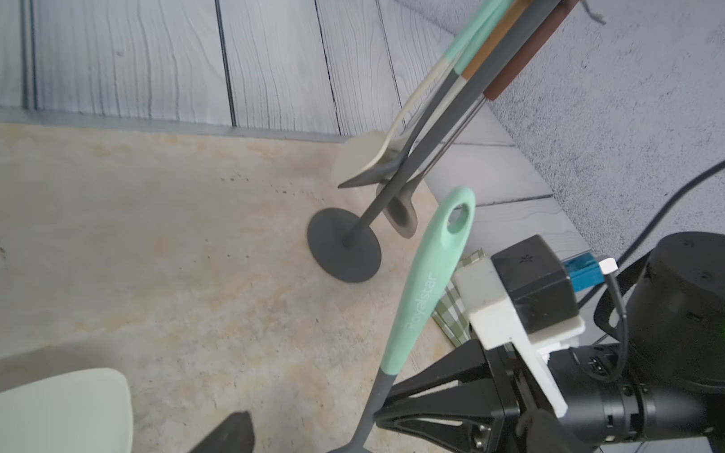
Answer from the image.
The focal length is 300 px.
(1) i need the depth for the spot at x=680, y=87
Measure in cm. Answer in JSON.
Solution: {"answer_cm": 45.0}
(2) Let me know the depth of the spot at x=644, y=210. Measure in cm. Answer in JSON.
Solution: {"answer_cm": 49.3}
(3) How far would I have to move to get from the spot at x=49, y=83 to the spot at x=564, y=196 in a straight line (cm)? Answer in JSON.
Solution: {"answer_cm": 78.4}
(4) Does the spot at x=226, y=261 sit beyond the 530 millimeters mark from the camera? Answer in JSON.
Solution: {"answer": false}
